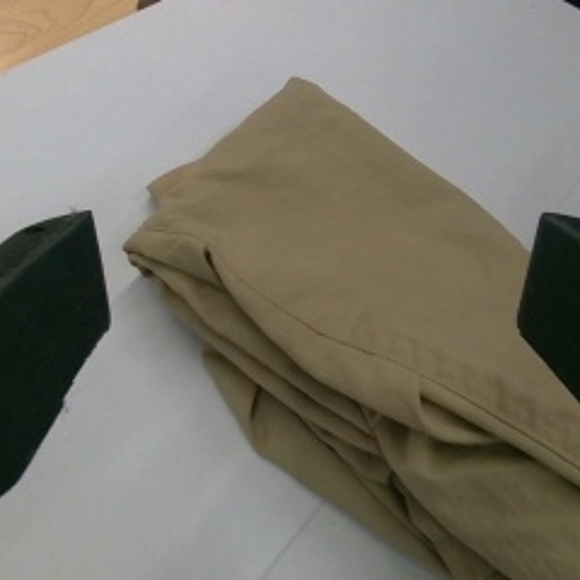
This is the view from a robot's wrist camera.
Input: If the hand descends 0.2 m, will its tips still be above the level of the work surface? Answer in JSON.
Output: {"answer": false}
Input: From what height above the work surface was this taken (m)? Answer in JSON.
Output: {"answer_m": 0.219}
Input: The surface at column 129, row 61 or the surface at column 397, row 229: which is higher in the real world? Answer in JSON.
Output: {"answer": "surface at column 397, row 229"}
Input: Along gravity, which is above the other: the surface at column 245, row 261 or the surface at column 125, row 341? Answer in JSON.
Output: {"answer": "surface at column 245, row 261"}
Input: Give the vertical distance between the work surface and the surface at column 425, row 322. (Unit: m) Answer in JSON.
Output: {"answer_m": 0.046}
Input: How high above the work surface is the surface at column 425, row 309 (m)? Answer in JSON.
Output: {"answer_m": 0.044}
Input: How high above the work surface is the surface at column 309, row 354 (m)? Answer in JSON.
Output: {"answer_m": 0.050}
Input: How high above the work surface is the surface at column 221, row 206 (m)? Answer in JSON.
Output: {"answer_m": 0.039}
